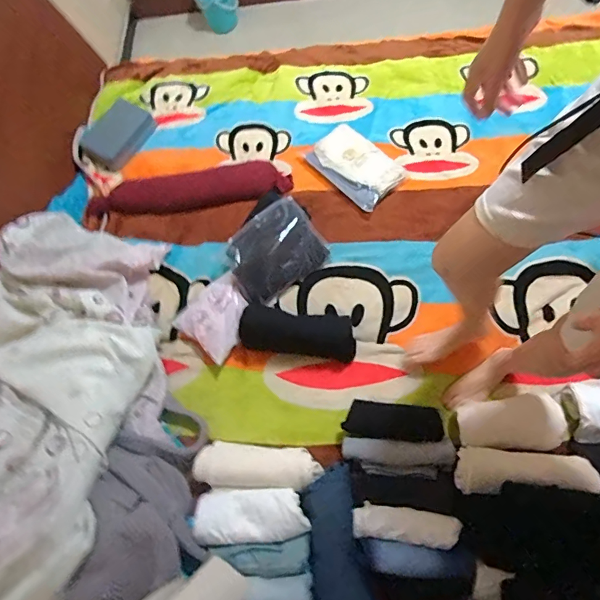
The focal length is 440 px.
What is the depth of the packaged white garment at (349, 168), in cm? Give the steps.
Edge pixels: (323, 137), (388, 193)
Real size ≈ 27.8 cm
Apparent size = √((388 − 323)² + (193 − 137)²) = 86 px
Depth = focal length × real size ÷ apparent size = 440 × 27.8 ÷ 86 = 142.2 cm
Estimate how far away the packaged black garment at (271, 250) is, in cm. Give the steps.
Edge pixels: (234, 280), (314, 228)
Real size ≈ 27.3 cm
Apparent size = √((314 − 234)² + (280 − 228)²) = 95 px
Depth = focal length × real size ÷ apparent size = 440 × 27.3 ÷ 95 = 126.4 cm
